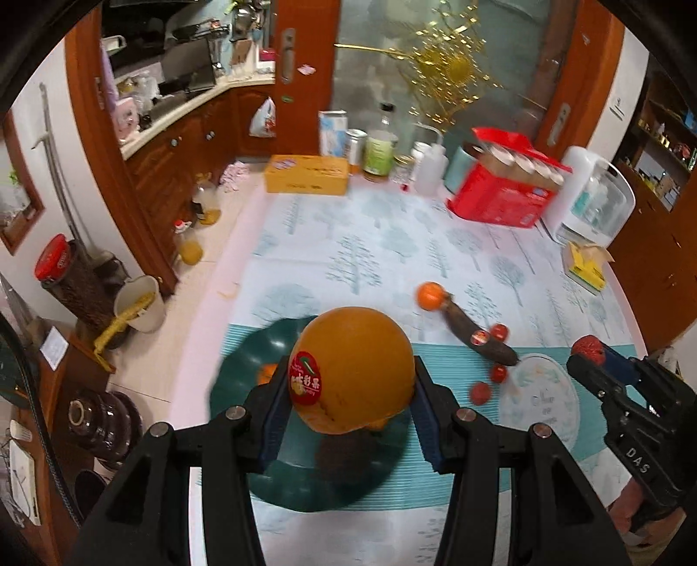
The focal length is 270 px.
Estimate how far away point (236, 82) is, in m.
1.378
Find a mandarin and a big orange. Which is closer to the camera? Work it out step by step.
Mandarin: pixel (429, 295), depth ≈ 38.5 cm
Big orange: pixel (353, 370), depth ≈ 9.1 cm
Compare the depths: 9.1 < 38.5
Answer: big orange
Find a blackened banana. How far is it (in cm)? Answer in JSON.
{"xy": [479, 342], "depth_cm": 35.0}
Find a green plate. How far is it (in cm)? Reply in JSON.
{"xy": [244, 361], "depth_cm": 30.8}
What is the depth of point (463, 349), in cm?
37.2
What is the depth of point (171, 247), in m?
1.214
